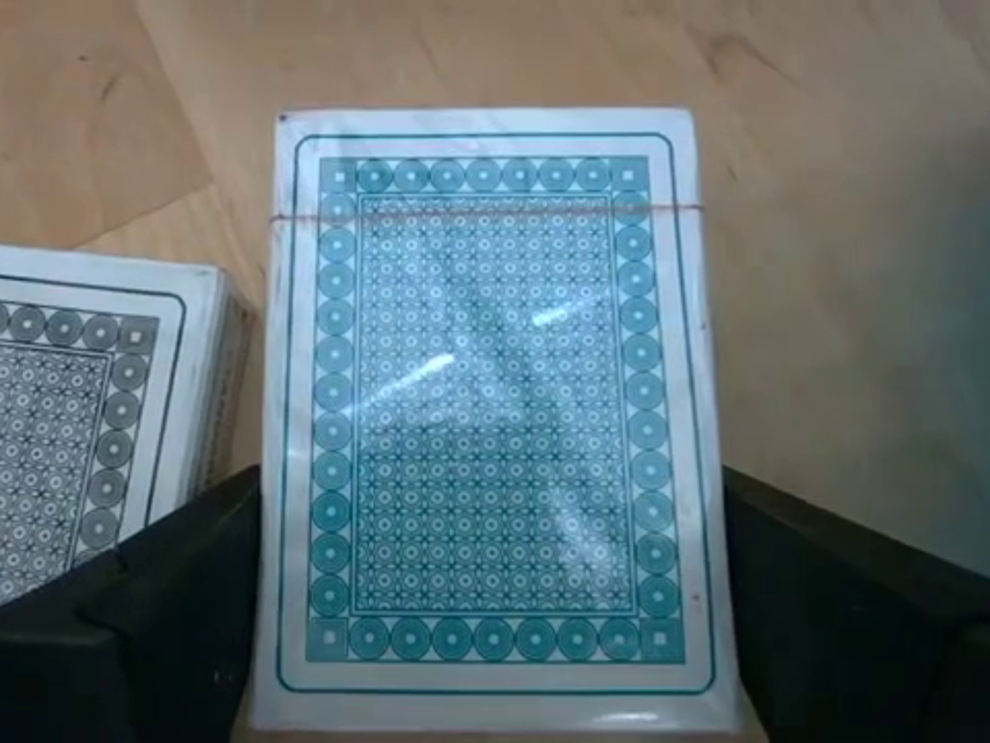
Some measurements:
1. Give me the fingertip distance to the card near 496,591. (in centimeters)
About 2.1 centimeters.
